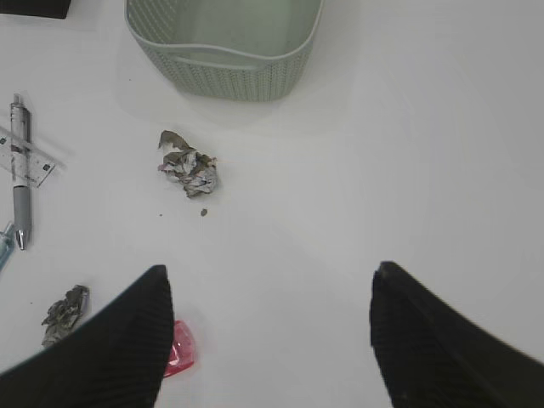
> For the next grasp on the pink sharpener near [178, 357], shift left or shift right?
Left
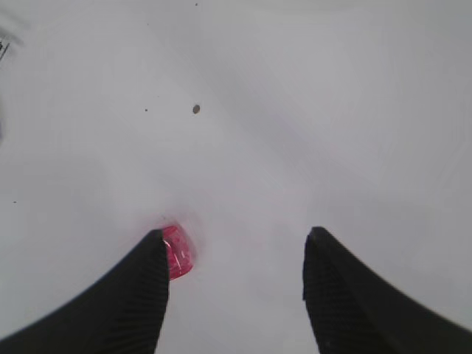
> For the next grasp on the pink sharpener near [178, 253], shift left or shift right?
Left
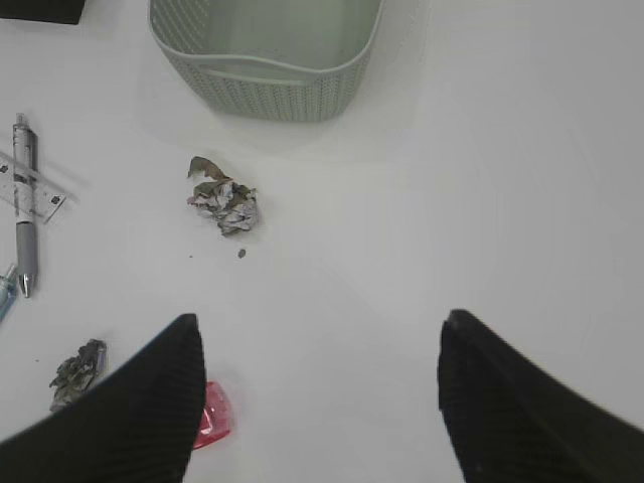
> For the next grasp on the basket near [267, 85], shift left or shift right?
Left
